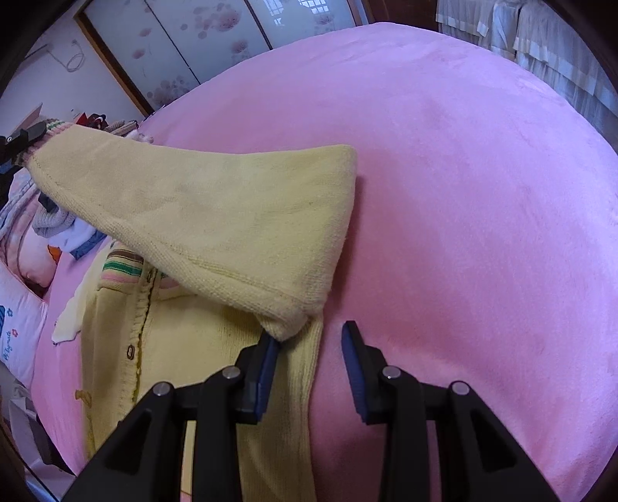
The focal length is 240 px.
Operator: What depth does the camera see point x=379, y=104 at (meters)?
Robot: 0.198
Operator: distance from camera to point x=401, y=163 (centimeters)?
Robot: 14.8
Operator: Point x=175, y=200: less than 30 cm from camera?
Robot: yes
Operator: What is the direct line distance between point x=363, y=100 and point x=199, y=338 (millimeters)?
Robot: 278
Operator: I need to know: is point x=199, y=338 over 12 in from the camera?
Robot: no
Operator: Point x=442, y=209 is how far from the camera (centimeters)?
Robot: 12.2
